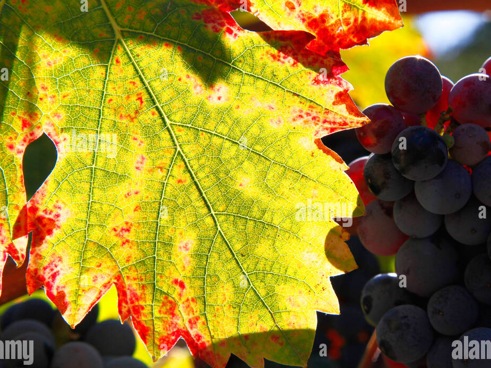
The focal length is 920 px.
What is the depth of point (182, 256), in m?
0.234
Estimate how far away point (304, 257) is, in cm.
23.2
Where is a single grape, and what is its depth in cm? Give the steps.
Location: (427, 264)
Opposite edges: (395, 264), (457, 264)
Apparent size = 457 - 395 = 62 px
True size ~ 1.6 cm
Depth = focal length * true size / apparent size = 920 * 1.6 / 62 = 23.7 cm
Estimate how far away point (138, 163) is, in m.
0.232
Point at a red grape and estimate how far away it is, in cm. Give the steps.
Location: (413, 84)
Opposite edges: (398, 59), (428, 110)
Apparent size = sqrt((428 - 398)**2 + (110 - 59)**2) = 59 px
True size ~ 1.5 cm
Depth = focal length * true size / apparent size = 920 * 1.5 / 59 = 23.4 cm
